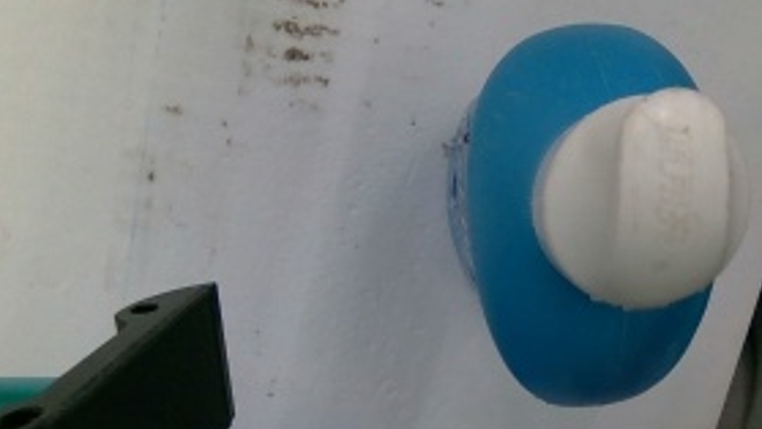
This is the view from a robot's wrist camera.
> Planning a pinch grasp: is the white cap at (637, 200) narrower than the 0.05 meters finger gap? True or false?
true
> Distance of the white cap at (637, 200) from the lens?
around 85 millimeters
